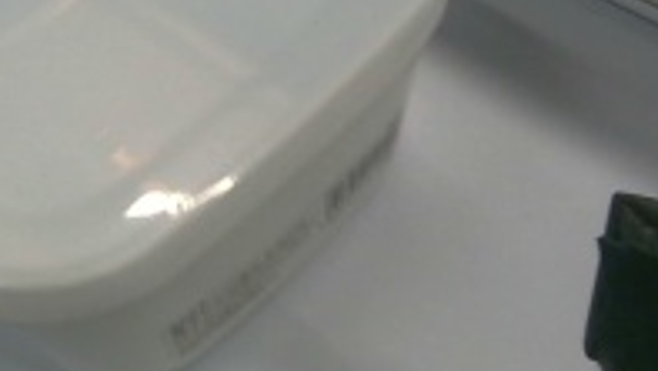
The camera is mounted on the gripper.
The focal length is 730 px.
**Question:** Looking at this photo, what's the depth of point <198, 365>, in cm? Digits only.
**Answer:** 16

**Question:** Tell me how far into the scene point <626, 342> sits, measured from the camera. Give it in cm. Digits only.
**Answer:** 9

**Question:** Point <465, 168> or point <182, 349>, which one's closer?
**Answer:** point <182, 349>

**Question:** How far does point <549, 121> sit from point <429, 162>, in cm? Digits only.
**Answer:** 3

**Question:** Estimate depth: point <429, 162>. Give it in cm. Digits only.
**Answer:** 19

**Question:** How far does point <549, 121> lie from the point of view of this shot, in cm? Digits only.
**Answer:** 19

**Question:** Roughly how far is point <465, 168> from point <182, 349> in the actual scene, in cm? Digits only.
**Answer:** 8

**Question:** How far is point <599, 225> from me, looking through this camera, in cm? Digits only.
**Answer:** 18

